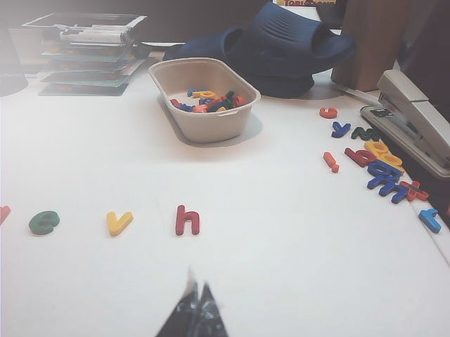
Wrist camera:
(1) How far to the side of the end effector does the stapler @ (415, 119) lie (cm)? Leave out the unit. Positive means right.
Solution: 21.2
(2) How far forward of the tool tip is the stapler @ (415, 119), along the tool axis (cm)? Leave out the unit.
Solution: 27.7
